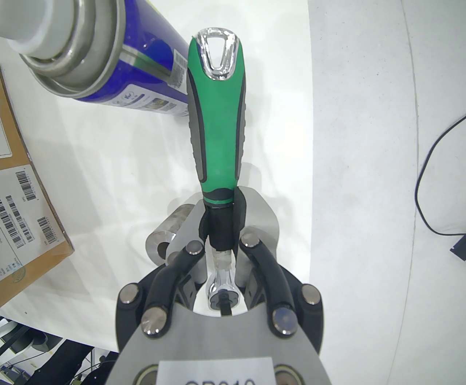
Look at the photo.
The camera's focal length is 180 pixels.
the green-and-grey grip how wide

0.027 meters

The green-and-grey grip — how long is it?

0.087 meters

